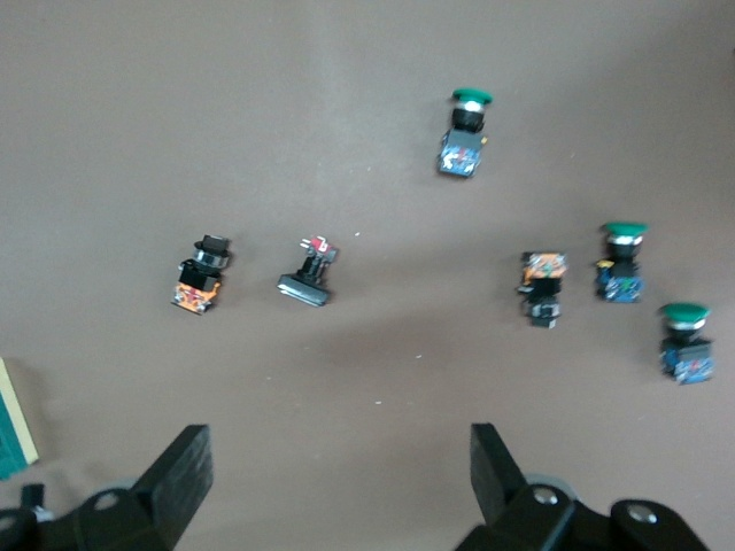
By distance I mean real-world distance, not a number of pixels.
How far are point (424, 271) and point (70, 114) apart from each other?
0.383 metres

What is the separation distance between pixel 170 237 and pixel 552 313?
39.3 cm

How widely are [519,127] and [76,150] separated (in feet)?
1.441

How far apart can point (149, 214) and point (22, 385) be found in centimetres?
23.8

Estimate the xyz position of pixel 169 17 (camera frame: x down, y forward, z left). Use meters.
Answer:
(-0.247, 0.418, 0.191)

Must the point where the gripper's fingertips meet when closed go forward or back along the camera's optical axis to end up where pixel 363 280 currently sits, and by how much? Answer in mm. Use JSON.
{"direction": "forward", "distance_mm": 294}

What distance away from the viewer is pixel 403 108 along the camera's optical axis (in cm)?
43.1

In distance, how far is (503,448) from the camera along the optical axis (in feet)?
0.428

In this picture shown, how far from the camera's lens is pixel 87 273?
45.7 centimetres

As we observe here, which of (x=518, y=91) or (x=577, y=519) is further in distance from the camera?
(x=518, y=91)

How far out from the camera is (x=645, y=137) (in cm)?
43.5

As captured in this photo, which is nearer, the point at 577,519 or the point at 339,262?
the point at 577,519

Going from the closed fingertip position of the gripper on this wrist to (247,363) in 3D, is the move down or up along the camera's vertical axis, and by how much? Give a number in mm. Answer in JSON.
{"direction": "down", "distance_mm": 32}

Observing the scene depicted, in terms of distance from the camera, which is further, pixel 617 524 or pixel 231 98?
pixel 231 98

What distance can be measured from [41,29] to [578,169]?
0.536m

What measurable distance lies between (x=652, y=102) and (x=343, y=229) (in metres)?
0.327

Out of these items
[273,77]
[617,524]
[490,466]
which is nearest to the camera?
[617,524]

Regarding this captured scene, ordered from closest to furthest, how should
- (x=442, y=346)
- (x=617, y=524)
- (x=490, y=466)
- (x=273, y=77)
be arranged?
1. (x=617, y=524)
2. (x=490, y=466)
3. (x=273, y=77)
4. (x=442, y=346)

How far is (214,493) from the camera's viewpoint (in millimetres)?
497

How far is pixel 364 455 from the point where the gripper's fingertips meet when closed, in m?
0.354

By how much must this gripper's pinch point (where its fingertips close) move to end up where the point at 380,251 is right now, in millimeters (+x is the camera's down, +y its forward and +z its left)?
(-86, 290, -21)

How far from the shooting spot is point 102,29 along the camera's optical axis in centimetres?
42.0

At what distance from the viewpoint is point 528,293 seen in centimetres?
44.9

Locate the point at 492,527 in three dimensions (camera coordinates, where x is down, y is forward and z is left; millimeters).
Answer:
(50, 88, -24)

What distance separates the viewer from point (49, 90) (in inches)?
16.87

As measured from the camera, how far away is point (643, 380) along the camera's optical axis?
47.6 centimetres

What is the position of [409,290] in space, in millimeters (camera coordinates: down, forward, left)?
(14, 460, -40)
